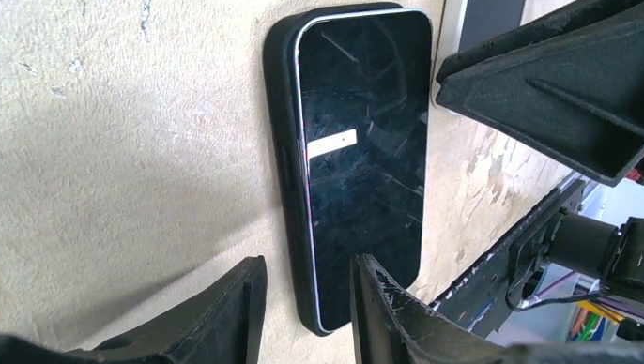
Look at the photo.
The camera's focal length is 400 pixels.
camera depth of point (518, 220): 40.8 cm
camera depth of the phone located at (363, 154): 17.7 cm
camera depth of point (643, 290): 36.7 cm
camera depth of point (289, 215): 17.1 cm
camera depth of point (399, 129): 18.9 cm
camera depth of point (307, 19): 14.1 cm
